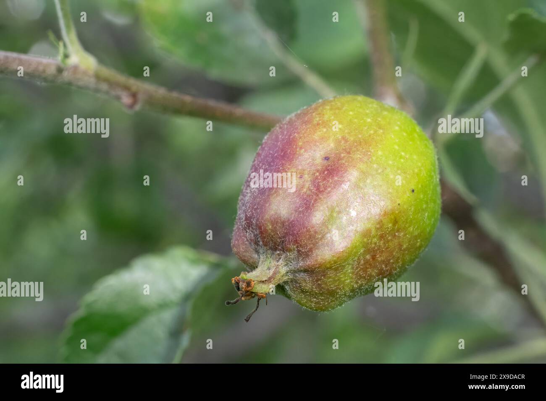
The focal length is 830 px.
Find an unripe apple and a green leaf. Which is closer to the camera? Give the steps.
Unripe apple: at (336, 202), depth ≈ 10.9 cm
Green leaf: at (141, 312), depth ≈ 14.9 cm
Depths: 10.9 < 14.9
Closer to the camera: unripe apple
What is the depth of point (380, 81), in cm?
14.1
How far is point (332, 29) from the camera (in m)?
0.189
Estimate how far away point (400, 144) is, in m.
0.115
